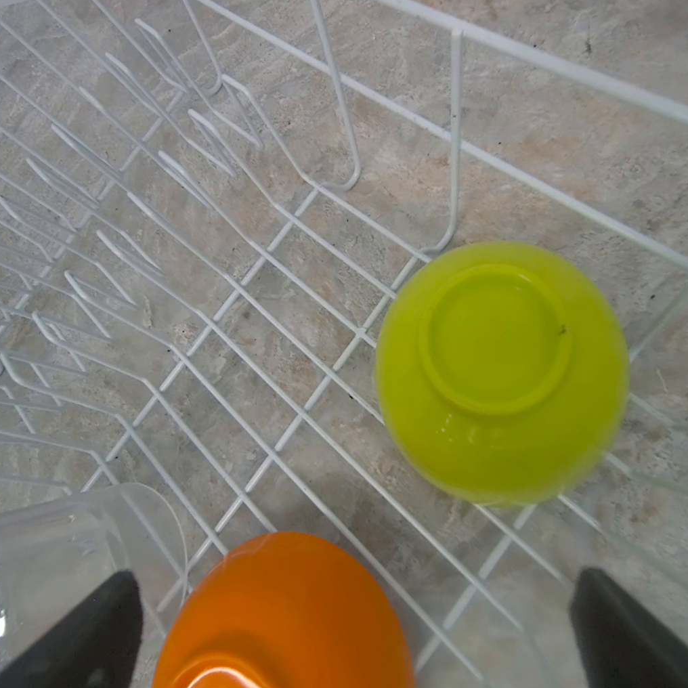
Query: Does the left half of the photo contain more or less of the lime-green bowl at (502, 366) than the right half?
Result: less
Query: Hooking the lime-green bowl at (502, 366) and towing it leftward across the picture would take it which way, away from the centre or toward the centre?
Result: toward the centre
